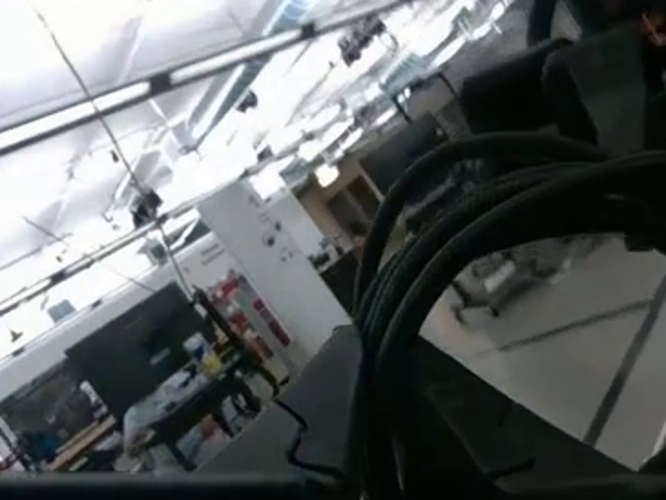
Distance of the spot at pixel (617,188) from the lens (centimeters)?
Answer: The camera is 10.4 cm from the spot at pixel (617,188).
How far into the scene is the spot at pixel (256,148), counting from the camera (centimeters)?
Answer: Approximately 497.0 cm.
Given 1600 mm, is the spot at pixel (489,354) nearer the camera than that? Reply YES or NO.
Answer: NO
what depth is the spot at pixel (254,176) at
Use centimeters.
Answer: Maybe 501.8 cm.
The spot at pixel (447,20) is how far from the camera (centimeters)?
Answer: The depth is 486.1 cm.
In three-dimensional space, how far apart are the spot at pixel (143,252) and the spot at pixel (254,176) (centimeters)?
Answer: About 113.2 cm apart.
